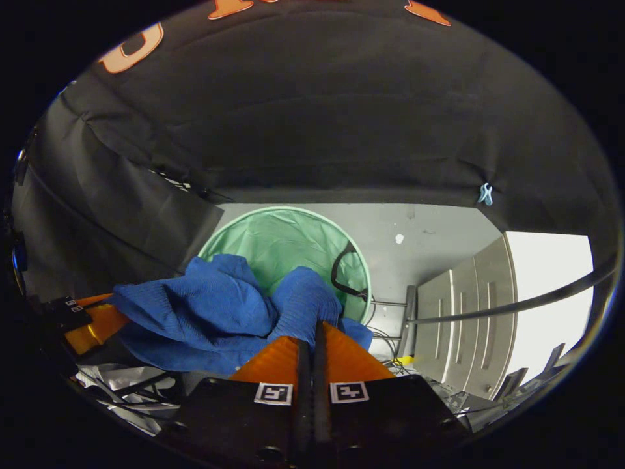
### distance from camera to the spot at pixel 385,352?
63.7 cm.

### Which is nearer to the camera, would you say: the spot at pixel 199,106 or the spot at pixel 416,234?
the spot at pixel 199,106

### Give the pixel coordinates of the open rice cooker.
I can't find the open rice cooker in this picture.

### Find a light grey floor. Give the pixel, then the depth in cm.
429,234, 84.5 cm

